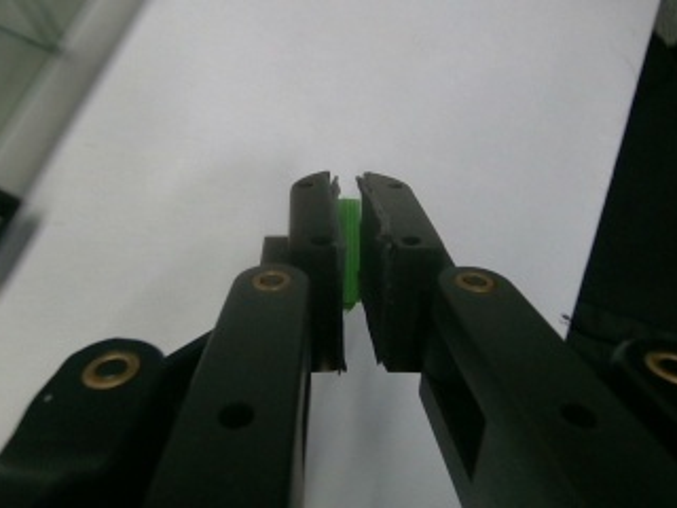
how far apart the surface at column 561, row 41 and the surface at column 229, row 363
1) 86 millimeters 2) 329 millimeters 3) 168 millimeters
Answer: 3) 168 millimeters
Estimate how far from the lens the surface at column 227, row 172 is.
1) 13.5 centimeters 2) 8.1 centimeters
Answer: 1) 13.5 centimeters
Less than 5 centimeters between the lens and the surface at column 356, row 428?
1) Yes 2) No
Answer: 2) No
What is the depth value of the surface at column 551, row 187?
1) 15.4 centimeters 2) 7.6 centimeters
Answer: 1) 15.4 centimeters
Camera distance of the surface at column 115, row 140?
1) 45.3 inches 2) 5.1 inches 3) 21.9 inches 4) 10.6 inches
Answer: 2) 5.1 inches
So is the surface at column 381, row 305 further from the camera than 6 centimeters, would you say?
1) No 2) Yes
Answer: 2) Yes
